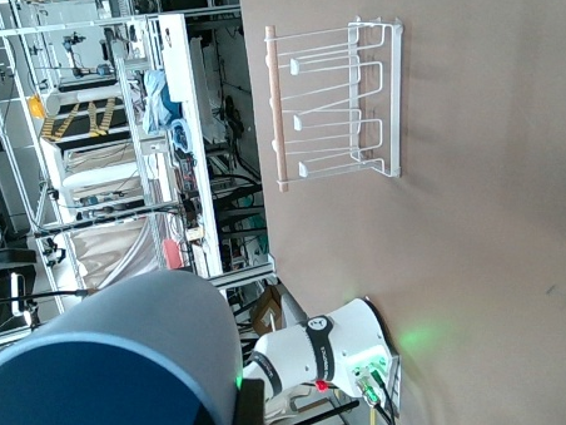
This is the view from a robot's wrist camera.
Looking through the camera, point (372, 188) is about 88 cm away.
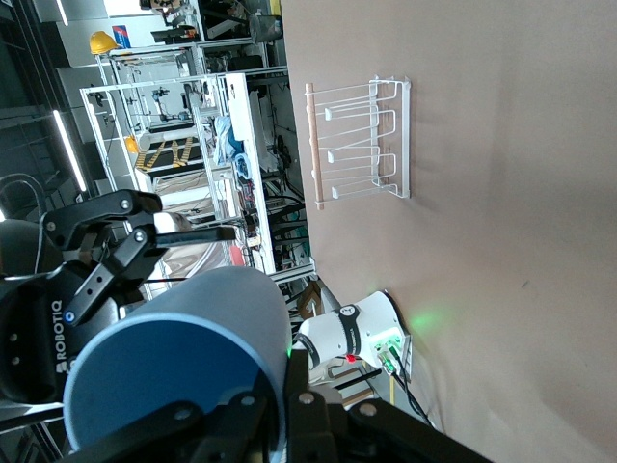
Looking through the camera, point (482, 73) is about 52 cm away.
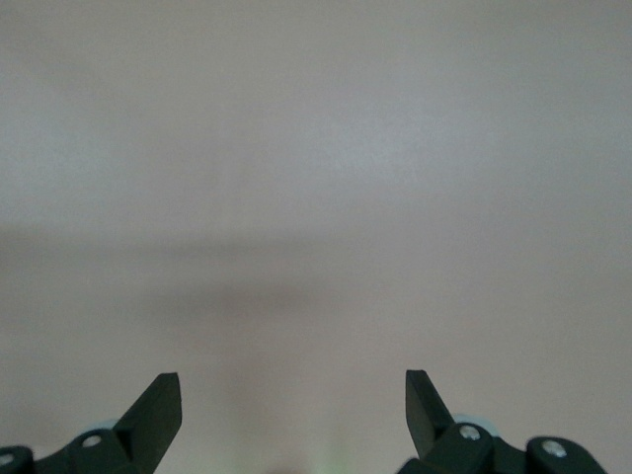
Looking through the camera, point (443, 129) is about 63 cm away.
